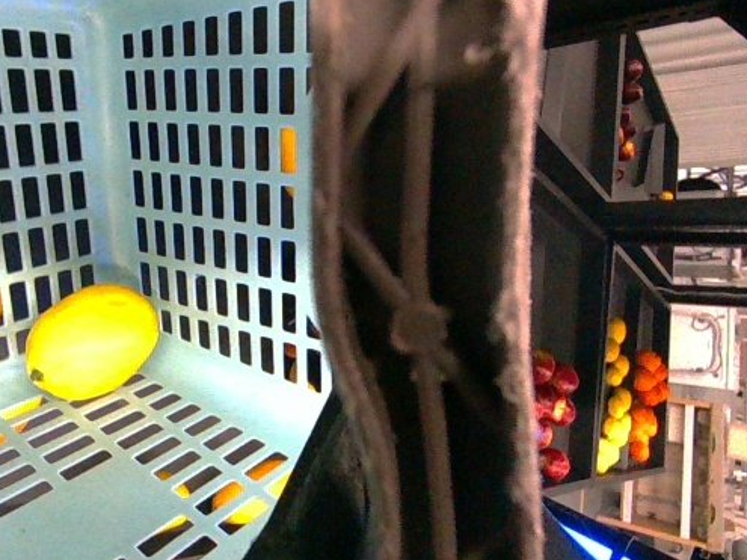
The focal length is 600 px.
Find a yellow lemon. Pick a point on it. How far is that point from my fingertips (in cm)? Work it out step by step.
Where the fingertips would meet: at (375, 387), depth ≈ 10.2 cm
Yellow lemon: at (92, 341), depth ≈ 31.4 cm
Ahead = object depth - fingertip depth = 31.4 - 10.2 = 21.2 cm
Right of the fingertips ≈ -12.9 cm
Down from the fingertips ≈ 2.1 cm
Straight-line distance = √(ahead² + right² + down²) = √(21.2² + (-12.9)² + 2.1²) = 24.9 cm
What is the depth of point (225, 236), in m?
0.309
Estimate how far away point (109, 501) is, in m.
0.256
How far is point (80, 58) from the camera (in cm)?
31.8
